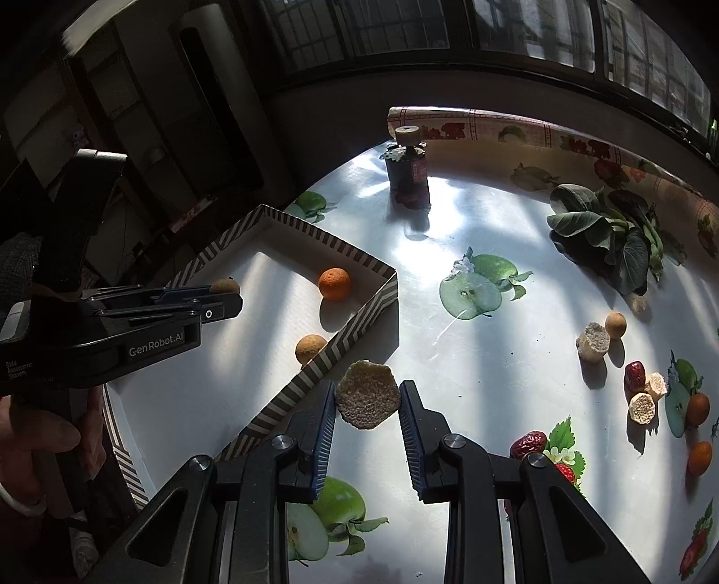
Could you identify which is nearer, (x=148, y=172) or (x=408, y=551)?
(x=408, y=551)

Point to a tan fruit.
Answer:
[615,324]

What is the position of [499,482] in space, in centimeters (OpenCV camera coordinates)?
(3.9, 4.7, 6.2)

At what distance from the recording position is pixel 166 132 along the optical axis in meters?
1.103

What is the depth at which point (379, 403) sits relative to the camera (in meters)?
0.111

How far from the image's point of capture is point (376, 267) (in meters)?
0.248

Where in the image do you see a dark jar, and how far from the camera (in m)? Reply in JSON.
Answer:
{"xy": [407, 167], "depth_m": 0.326}

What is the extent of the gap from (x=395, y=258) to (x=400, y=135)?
0.174 metres

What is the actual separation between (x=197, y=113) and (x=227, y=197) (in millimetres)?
741

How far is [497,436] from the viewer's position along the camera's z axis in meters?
0.170

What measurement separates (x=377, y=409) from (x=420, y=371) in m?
0.111

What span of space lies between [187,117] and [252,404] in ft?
6.207

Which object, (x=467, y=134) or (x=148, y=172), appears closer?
(x=467, y=134)

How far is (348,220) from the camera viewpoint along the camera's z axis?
1.138 feet

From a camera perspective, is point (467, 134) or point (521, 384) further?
point (467, 134)

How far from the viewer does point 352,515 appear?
16.1cm

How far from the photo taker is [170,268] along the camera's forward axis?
1334mm

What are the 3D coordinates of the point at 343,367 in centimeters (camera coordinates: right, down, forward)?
(-1.6, 4.0, 23.1)

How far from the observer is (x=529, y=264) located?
0.807 ft
